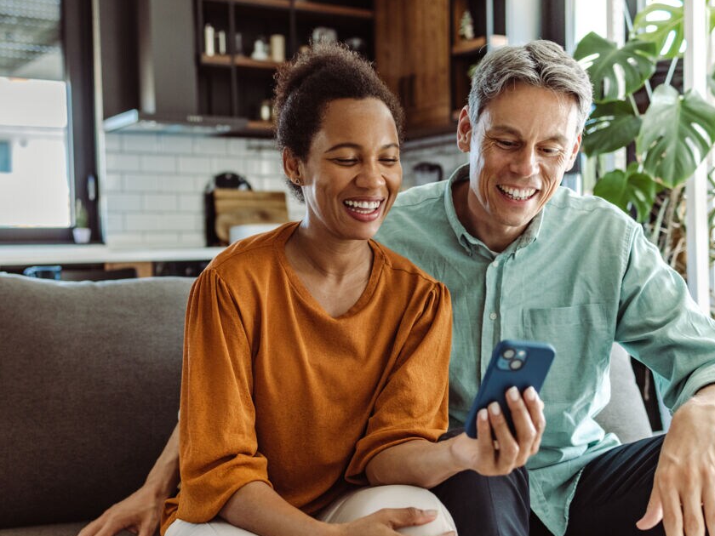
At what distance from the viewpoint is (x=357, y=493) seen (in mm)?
1306

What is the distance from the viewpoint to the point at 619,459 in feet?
5.18

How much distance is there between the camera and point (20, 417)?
165 centimetres

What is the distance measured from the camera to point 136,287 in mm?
1866

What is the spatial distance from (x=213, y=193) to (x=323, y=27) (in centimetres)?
142

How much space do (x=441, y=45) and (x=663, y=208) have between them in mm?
2581

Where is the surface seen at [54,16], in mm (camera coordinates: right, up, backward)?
(-1812, 1507, -5111)

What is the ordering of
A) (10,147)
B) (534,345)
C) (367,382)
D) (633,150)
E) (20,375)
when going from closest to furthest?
(534,345) → (367,382) → (20,375) → (633,150) → (10,147)

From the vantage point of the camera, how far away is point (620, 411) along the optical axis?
1.98m

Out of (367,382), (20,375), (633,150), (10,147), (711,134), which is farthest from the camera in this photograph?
(10,147)

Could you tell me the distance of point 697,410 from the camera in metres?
1.35

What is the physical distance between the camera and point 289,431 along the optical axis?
1.36m

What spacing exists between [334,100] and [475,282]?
0.48m

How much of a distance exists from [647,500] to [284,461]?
2.03ft

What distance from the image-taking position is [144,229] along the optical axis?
5.26 m

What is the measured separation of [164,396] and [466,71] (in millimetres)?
4072

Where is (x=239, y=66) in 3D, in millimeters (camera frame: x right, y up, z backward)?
(-763, 1302, -5558)

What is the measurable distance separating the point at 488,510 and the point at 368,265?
0.46 meters

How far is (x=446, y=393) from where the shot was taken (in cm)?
146

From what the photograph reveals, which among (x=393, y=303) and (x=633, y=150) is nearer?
(x=393, y=303)

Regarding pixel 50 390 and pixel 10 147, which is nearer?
pixel 50 390

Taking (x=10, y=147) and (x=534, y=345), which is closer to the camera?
(x=534, y=345)

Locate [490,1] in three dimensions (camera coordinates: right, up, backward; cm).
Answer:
(77, 155, -503)
